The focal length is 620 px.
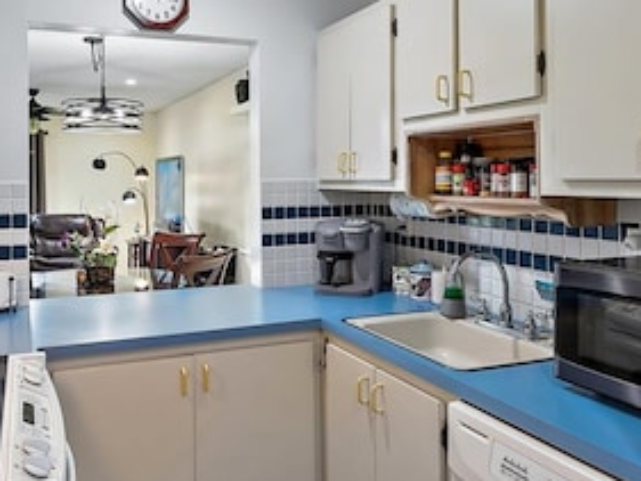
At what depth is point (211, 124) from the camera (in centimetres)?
631

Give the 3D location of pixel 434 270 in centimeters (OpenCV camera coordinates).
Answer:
(43, 10, 253)

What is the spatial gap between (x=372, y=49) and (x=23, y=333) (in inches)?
63.4

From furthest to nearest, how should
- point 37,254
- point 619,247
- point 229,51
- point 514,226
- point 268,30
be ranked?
point 37,254 → point 229,51 → point 268,30 → point 514,226 → point 619,247

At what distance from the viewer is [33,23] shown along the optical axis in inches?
89.5

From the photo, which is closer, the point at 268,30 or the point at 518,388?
the point at 518,388

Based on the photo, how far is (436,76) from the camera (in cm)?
206

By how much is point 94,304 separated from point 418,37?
62.4 inches

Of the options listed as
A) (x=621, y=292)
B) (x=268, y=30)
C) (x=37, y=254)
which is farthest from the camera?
(x=37, y=254)

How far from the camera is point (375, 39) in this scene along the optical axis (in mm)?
2360

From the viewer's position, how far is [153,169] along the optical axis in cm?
898

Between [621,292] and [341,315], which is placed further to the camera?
[341,315]

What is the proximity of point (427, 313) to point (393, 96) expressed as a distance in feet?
2.60

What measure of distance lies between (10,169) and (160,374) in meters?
1.01

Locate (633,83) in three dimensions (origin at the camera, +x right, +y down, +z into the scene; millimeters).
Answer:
(692, -362, 1463)

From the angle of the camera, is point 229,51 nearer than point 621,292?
No

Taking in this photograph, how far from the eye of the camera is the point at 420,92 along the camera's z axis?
2143 mm

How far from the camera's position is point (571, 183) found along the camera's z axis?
166cm

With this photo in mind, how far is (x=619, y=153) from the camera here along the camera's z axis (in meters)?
1.51

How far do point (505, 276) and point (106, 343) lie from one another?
1315 millimetres

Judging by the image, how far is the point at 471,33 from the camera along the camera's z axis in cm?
191

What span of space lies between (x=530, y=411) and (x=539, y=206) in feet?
2.07

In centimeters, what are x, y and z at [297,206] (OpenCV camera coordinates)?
(-12, -17, 287)
